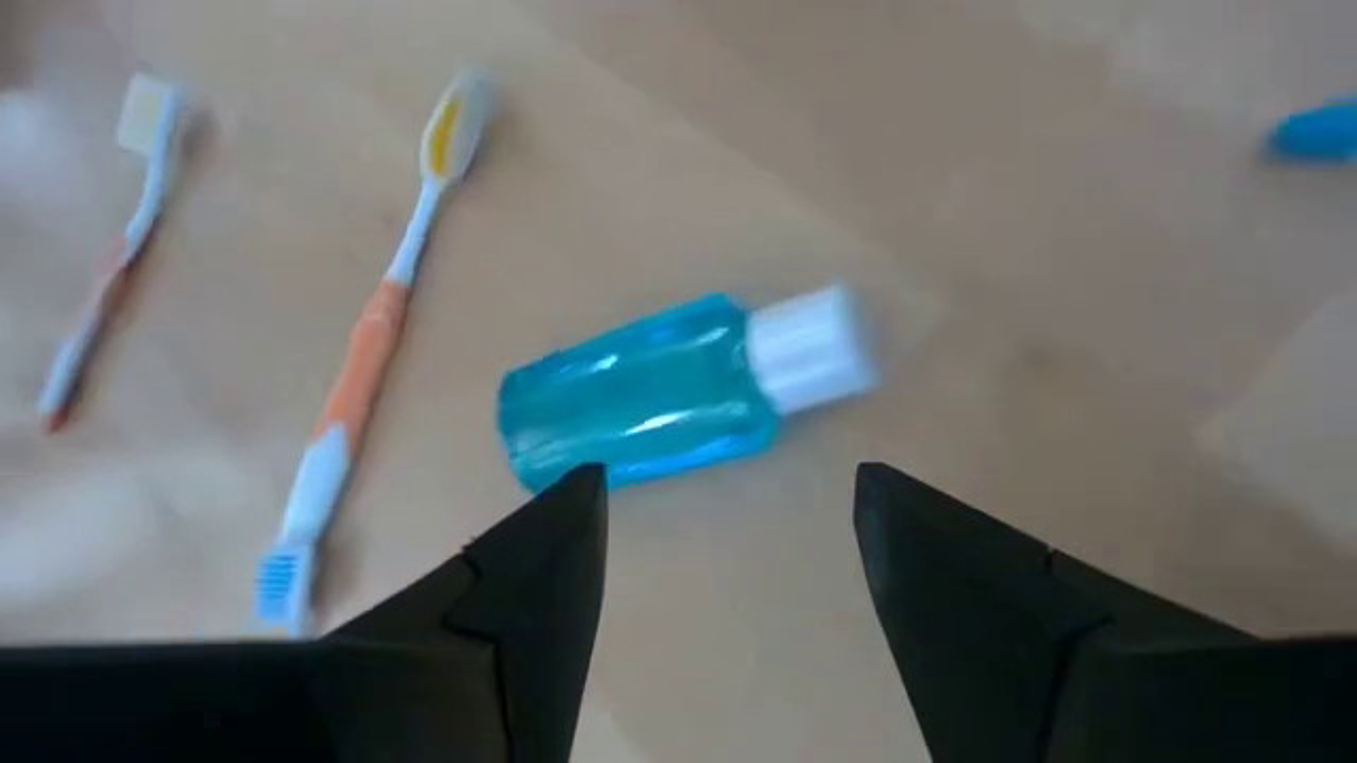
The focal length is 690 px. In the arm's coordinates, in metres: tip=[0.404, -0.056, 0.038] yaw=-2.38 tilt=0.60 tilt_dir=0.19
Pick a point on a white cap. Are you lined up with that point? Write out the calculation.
White cap: at (813, 367)
Spot straight below the gripper: (832, 450)
Offset right in the picture: about 0.002 m
Offset up in the picture: about 0.019 m
Picture right, in the arm's axes = (cos(yaw), sin(yaw)) = (cos(-2.38), sin(-2.38)) = (-0.724, -0.690)
Picture up, in the arm's axes = (-sin(yaw), cos(yaw)) = (0.690, -0.724)
Move = offset right * picture right + offset up * picture up = 0.002 * (-0.724, -0.690) + 0.019 * (0.690, -0.724) = (0.012, -0.015) m
Goal = tip + move = (0.404, -0.056) + (0.012, -0.015) = (0.416, -0.071) m
Length of the move = sqrt(0.012^2 + (-0.015)^2) = 0.019 m
Lined up (within 0.02 m)? 0.019 < 0.02, so yes
